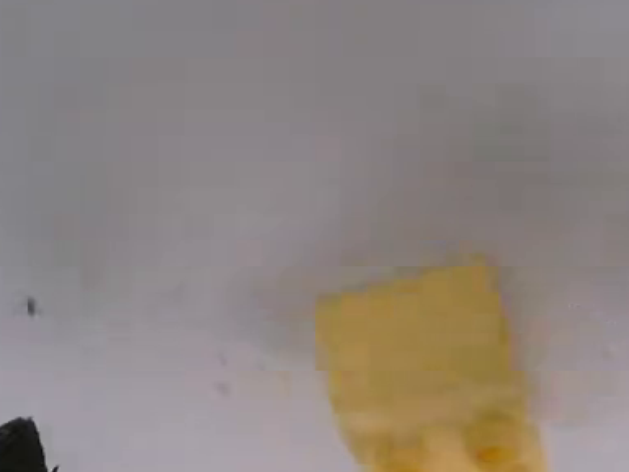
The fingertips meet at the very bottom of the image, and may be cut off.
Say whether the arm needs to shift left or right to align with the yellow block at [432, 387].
right
